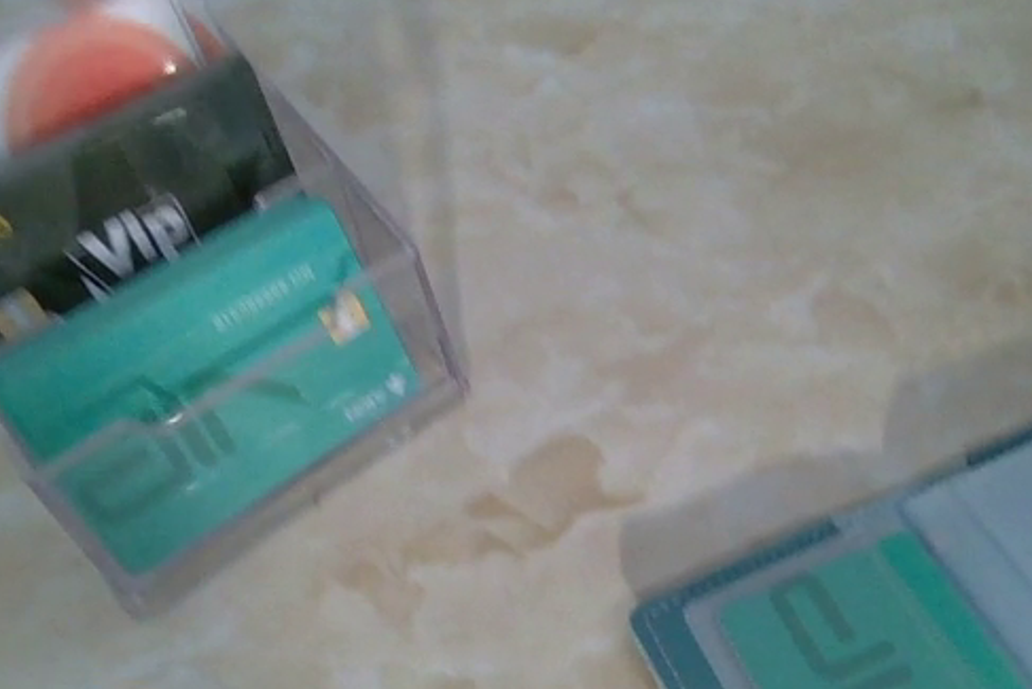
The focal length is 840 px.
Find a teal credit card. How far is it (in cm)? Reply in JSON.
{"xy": [181, 399], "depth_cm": 19.6}
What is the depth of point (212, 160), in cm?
21.1
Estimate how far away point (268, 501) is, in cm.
21.2
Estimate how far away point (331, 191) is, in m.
0.209
